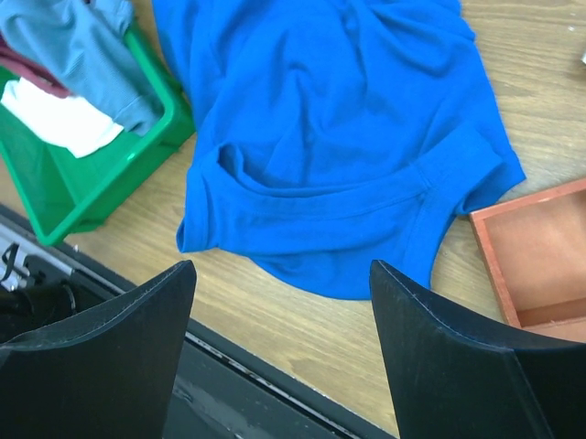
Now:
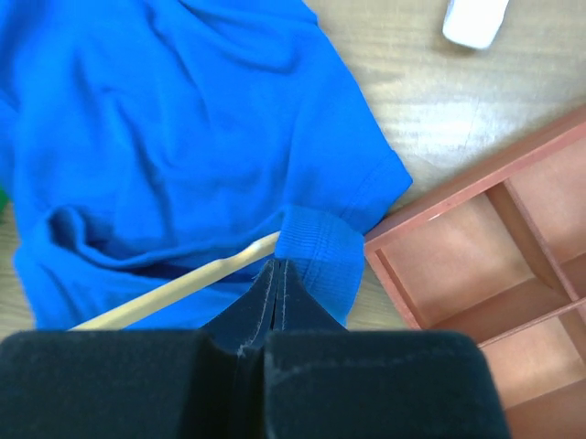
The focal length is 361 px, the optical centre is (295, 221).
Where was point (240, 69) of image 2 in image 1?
[402, 65]
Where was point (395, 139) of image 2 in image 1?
[516, 143]
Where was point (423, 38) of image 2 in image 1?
[562, 66]
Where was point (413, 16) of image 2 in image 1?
[556, 47]
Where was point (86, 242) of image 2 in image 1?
[244, 172]
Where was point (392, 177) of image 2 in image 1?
[509, 169]
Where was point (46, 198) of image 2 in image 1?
[222, 137]
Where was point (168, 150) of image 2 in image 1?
[326, 118]
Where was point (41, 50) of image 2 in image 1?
[257, 32]
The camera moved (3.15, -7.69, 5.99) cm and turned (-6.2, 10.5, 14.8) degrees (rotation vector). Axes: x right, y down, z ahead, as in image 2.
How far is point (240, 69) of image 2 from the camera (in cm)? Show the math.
Same point in image 1: (402, 65)
Lens distortion: small
With the camera's turn undone = (402, 65) rotated by (6.2, -10.5, -14.8) degrees = (289, 7)
Disparity in y = 7 - 69 = -62 px
Pixels from centre = 7 - 221 = -214 px
Depth = (focal length * move down - pixels from centre * move ahead) / disparity = (361 * (-7.69) - (-214) * 5.99) / (-62) = (-2776.09 - (-1281.86)) / (-62) = -1494.23 / (-62) = 24.1 cm
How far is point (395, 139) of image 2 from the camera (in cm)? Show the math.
Same point in image 1: (516, 143)
Lens distortion: small
With the camera's turn undone = (516, 143) rotated by (6.2, -10.5, -14.8) degrees = (410, 66)
Disparity in y = 66 - 139 = -73 px
Pixels from centre = 66 - 221 = -155 px
Depth = (focal length * move down - pixels from centre * move ahead) / disparity = (361 * (-7.69) - (-155) * 5.99) / (-73) = (-2776.09 - (-928.45)) / (-73) = -1847.64 / (-73) = 25.3 cm
